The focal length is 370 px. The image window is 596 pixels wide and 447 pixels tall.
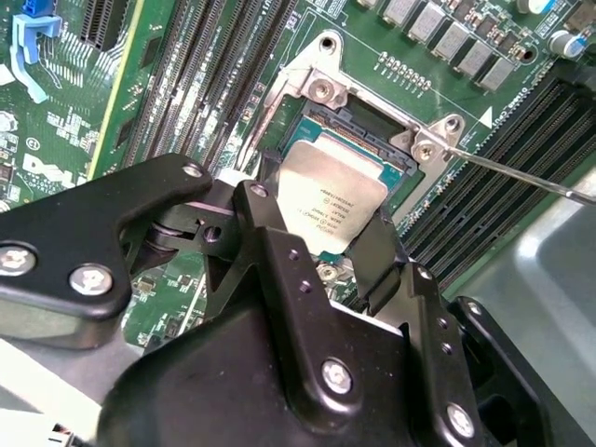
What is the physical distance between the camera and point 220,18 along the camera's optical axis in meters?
0.119

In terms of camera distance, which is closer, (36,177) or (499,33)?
(499,33)

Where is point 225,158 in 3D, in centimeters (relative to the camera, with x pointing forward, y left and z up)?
(14.5, 2.8, 2.5)

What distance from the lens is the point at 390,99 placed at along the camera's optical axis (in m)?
0.134

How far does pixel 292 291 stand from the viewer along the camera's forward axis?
0.247 feet

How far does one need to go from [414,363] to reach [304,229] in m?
0.078

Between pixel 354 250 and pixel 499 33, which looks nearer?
pixel 499 33

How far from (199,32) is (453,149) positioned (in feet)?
0.322

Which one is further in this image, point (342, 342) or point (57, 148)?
point (57, 148)

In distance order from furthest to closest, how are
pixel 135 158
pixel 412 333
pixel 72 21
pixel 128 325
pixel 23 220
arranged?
1. pixel 128 325
2. pixel 135 158
3. pixel 72 21
4. pixel 412 333
5. pixel 23 220

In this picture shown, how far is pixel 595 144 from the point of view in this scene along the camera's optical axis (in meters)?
0.142

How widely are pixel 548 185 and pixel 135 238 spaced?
0.110 meters

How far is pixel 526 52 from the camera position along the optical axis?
125 mm

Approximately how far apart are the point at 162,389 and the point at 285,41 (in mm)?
111

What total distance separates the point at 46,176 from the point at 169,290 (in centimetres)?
7.6

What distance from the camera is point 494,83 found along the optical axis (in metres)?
0.125

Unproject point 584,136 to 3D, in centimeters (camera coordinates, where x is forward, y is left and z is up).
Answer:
(14.0, -11.0, 3.3)

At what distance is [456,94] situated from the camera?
0.437 ft

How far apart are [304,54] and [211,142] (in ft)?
0.154

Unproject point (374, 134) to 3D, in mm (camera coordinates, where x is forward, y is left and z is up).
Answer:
(140, -30, 33)

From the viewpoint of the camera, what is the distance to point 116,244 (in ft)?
0.231

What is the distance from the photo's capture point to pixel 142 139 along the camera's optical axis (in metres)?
0.139

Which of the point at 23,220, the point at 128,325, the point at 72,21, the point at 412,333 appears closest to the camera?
the point at 23,220
